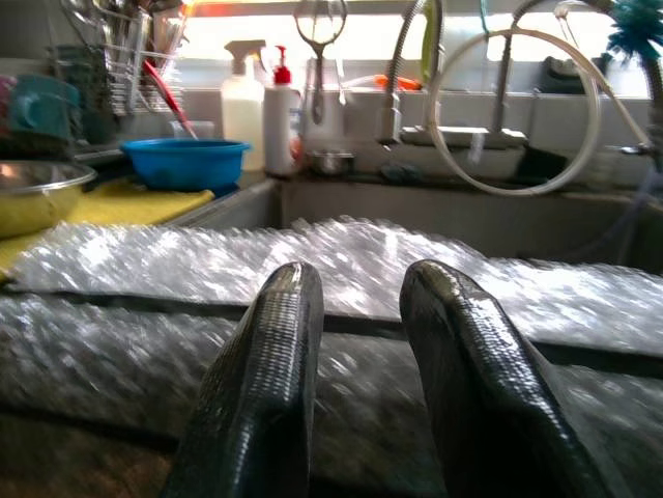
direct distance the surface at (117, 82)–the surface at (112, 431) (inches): 21.6
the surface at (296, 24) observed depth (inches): 25.5
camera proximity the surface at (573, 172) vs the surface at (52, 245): surface at (52, 245)
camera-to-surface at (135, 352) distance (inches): 7.1
